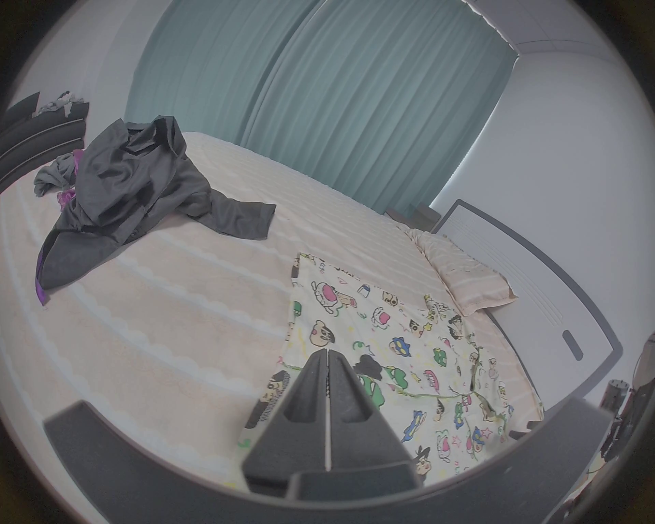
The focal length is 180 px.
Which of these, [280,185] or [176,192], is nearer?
[176,192]

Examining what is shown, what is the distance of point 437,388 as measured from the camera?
23.2 cm

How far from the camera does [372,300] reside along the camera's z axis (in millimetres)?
352

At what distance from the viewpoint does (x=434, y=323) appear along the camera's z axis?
0.376 m

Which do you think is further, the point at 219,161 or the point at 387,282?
the point at 219,161

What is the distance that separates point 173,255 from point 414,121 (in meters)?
1.735

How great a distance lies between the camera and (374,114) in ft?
3.619

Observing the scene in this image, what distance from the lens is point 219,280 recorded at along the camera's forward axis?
22.0 centimetres

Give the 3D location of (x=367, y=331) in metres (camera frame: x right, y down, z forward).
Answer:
(0.067, 0.113, 0.273)

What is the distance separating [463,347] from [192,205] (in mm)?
675

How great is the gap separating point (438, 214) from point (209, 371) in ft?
5.665

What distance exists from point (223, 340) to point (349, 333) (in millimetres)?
168

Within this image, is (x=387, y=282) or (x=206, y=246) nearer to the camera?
(x=206, y=246)

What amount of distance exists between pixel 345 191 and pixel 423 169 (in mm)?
761

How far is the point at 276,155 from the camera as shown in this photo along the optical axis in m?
1.279

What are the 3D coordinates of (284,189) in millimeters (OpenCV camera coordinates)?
(-162, -284, 649)

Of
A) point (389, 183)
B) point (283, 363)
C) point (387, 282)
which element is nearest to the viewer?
point (283, 363)

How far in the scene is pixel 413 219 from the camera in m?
1.615

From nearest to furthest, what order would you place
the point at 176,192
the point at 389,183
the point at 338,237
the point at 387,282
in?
the point at 176,192 < the point at 387,282 < the point at 338,237 < the point at 389,183

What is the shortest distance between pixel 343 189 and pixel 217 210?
1315mm

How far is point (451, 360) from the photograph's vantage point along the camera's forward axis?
30.1cm

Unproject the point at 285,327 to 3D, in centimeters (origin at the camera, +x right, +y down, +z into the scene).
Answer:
(-5.3, 8.4, 21.6)

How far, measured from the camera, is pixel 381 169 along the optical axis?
1.370 meters
